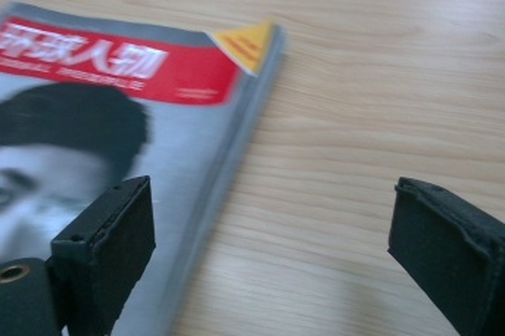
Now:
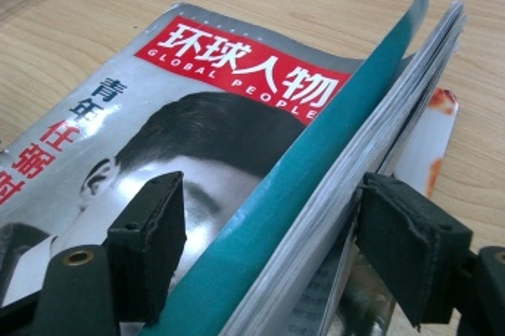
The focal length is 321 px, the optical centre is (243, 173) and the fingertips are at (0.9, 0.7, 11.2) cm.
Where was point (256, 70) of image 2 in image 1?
[88, 56]
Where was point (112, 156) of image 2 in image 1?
out of view
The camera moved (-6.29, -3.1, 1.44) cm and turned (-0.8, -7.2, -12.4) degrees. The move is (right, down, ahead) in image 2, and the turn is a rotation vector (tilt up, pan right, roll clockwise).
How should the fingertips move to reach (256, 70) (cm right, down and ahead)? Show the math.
In image 1: (88, 56)
Lens distortion: small
With the camera's turn undone = (88, 56) rotated by (0.8, 7.2, 12.4) degrees = (162, 31)
Parallax in x = 162 - 256 = -94 px
Pixels from centre = 162 - 243 = -81 px
Depth = (focal length * move right - pixels from centre * move ahead) / parallax = (321 * (-6.29) - (-81) * 1.44) / (-94) = (-2019.09 - (-116.64)) / (-94) = -1902.45 / (-94) = 20.2 cm
Right of the camera = (x - centre x) * depth / focal length = (256 - 243) * 20.2 / 321 = 0.8 cm
Down from the camera = (y - centre y) * depth / focal length = (70 - 173) * 20.2 / 321 = -6.5 cm
From the fingertips = (right, down, depth) - fingertips = (0.8, -6.5, 20.2) - (0.9, 0.7, 11.2) = (-0.1, -7.2, 9.0) cm
Between the fingers? no
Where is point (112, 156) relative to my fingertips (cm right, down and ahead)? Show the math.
In image 1: out of view, so can't triangulate
Estimated depth: about 16.7 cm
Right of the camera = (x - centre x) * depth / focal length = (112 - 243) * 16.7 / 321 = -6.8 cm
Down from the camera = (y - centre y) * depth / focal length = (156 - 173) * 16.7 / 321 = -0.9 cm
From the fingertips = (right, down, depth) - fingertips = (-6.8, -0.9, 16.7) - (0.9, 0.7, 11.2) = (-7.7, -1.6, 5.5) cm
Between the fingers? no
